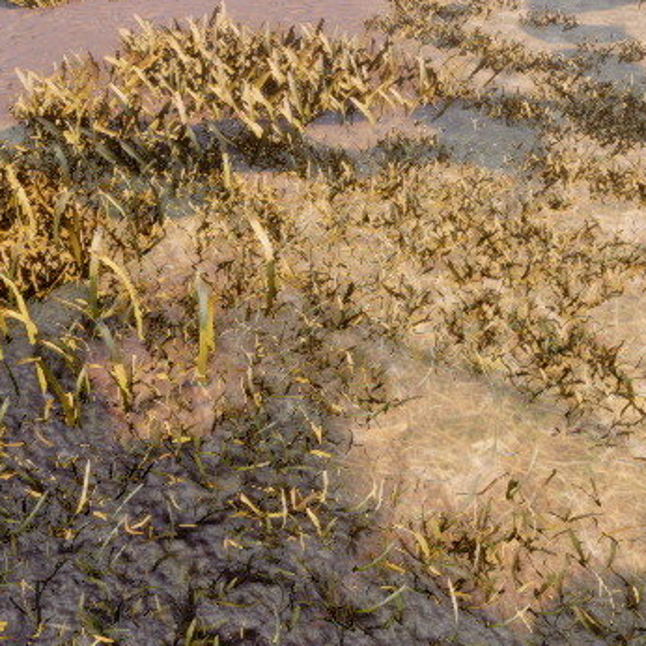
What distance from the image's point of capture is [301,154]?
30.1ft

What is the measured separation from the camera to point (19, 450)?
449 cm

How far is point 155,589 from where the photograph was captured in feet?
12.2

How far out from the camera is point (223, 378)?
5.27 metres

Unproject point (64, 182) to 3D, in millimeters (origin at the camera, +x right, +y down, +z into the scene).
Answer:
(-3725, -2003, 8316)

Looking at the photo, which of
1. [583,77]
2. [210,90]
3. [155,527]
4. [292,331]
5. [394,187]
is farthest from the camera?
[583,77]

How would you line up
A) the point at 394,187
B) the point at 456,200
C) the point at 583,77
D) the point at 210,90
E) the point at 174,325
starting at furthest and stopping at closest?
the point at 583,77 > the point at 210,90 > the point at 394,187 > the point at 456,200 > the point at 174,325

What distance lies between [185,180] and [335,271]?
2906mm

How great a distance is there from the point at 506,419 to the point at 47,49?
13.4 m

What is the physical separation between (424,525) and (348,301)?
2869 mm

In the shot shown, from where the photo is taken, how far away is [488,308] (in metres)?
6.23

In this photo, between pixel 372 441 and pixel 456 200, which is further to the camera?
pixel 456 200

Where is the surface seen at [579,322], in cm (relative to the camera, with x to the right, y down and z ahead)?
(260, 2, 654)

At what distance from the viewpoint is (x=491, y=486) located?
4.45 m

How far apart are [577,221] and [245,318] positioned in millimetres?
4873

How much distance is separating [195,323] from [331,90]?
688 cm

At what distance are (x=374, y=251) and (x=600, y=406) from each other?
3.04 metres

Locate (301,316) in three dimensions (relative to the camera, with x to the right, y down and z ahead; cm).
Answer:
(-26, -5, 628)

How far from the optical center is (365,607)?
358 centimetres

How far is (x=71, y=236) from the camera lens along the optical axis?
19.9 ft

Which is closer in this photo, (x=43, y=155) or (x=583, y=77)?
(x=43, y=155)

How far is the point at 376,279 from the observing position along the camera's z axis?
676cm

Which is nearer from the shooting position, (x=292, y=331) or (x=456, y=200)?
(x=292, y=331)
